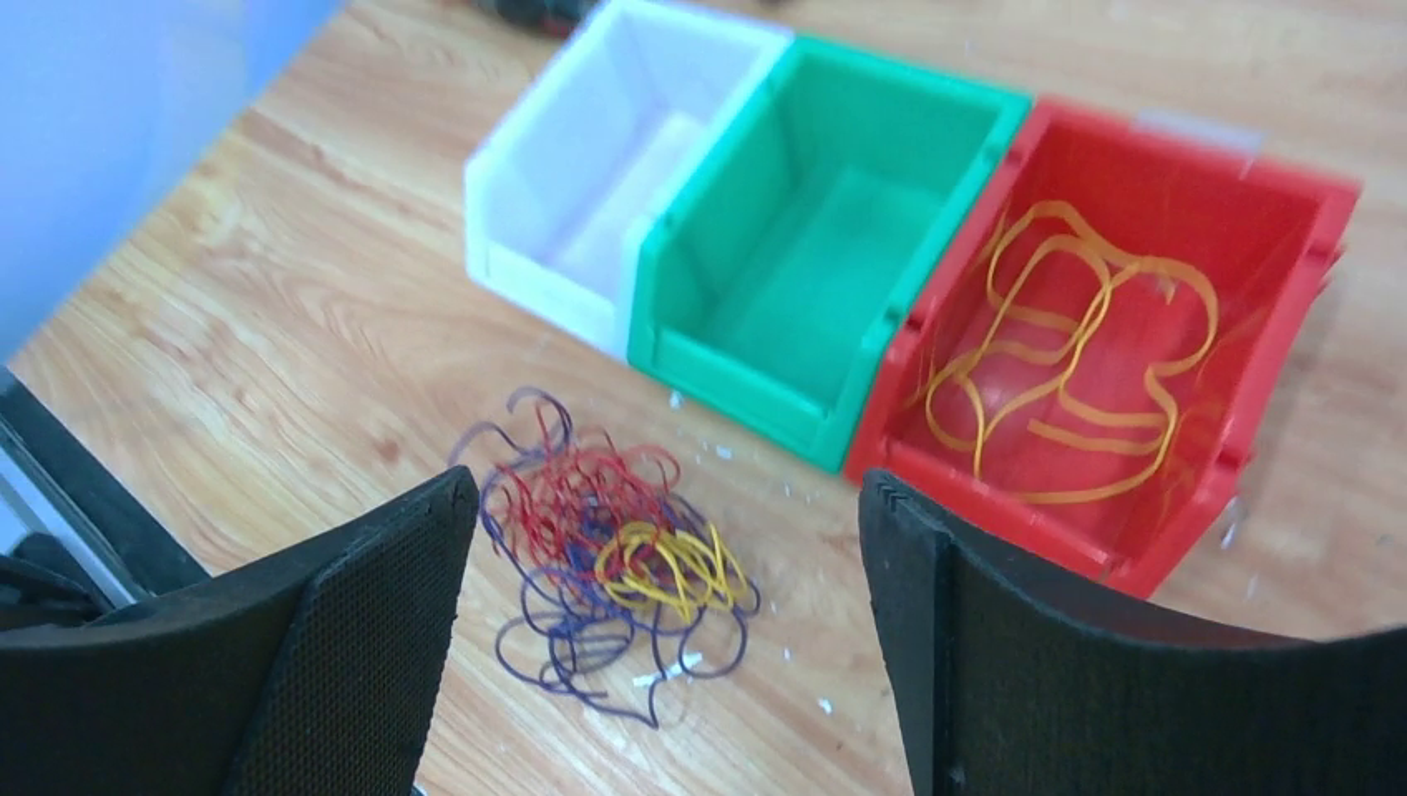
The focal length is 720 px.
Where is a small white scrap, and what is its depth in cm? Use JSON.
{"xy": [652, 679], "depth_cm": 32.6}
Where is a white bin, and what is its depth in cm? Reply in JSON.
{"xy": [583, 161], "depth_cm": 44.7}
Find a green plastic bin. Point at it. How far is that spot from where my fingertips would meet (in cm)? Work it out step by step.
Where the fingertips would meet: at (668, 488), depth ≈ 14.9 cm
Green plastic bin: at (793, 244), depth ≈ 39.9 cm
Ahead = object depth − fingertip depth = 39.9 − 14.9 = 25.0 cm
Right of the fingertips ≈ 6.0 cm
Down from the fingertips ≈ -10.3 cm
Straight-line distance = √(ahead² + right² + down²) = √(25.0² + 6.0² + (-10.3)²) = 27.7 cm
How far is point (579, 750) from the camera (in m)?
0.321
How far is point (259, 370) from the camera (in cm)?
46.4
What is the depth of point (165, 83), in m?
0.572
